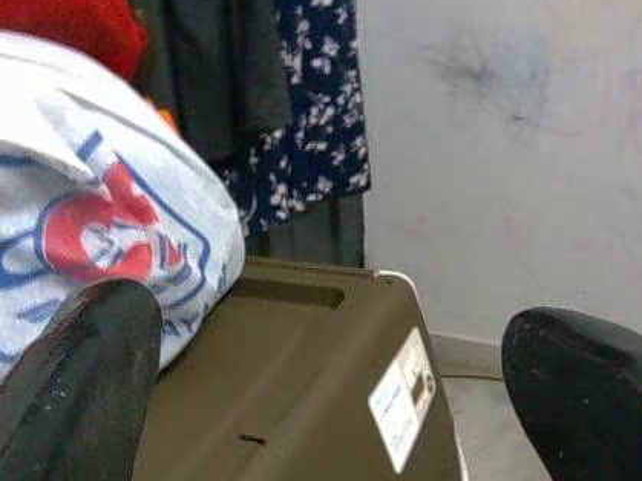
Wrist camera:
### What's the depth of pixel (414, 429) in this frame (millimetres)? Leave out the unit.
402

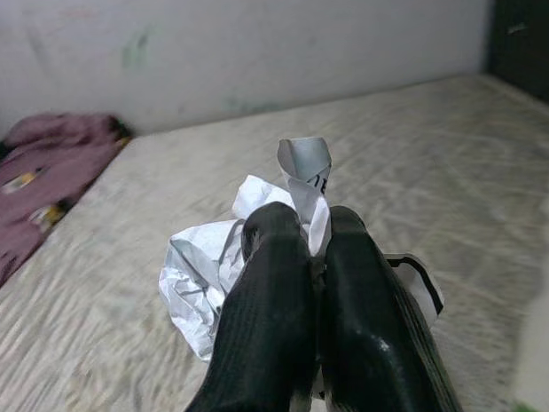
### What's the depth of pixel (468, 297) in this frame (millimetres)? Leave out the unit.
518

